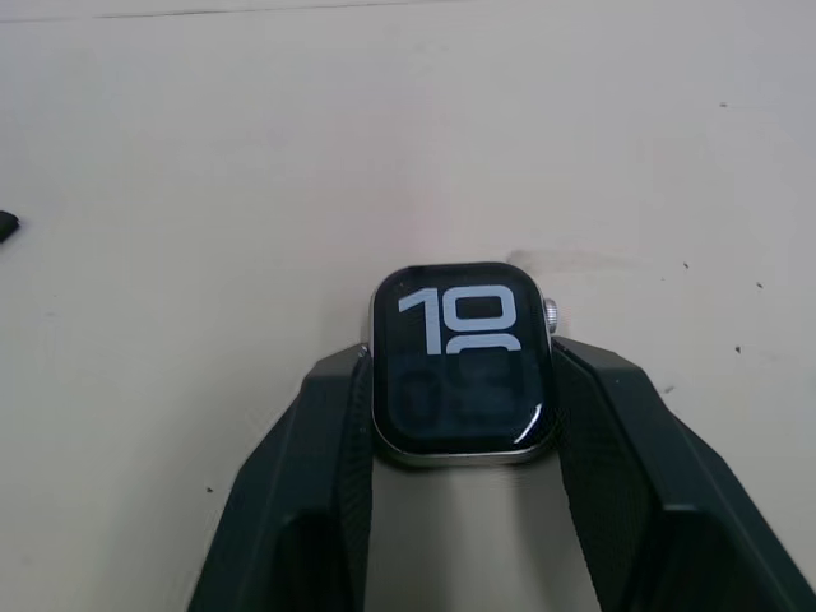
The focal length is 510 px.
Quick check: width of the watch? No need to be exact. 33 mm
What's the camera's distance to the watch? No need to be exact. 94 mm
